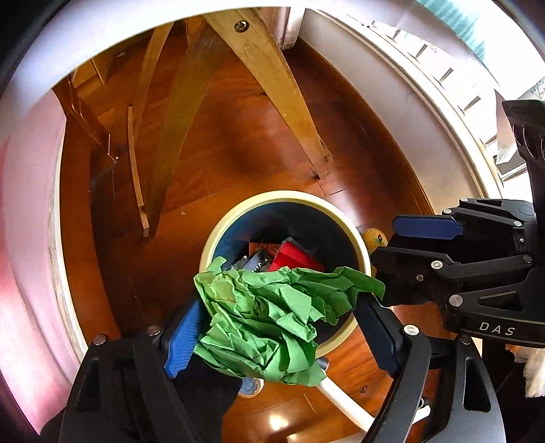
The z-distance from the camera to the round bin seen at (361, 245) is 29.0 cm.
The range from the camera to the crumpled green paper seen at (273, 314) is 8.5 cm.
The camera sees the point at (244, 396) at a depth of 38.1 cm.
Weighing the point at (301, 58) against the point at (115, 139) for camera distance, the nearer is the point at (115, 139).
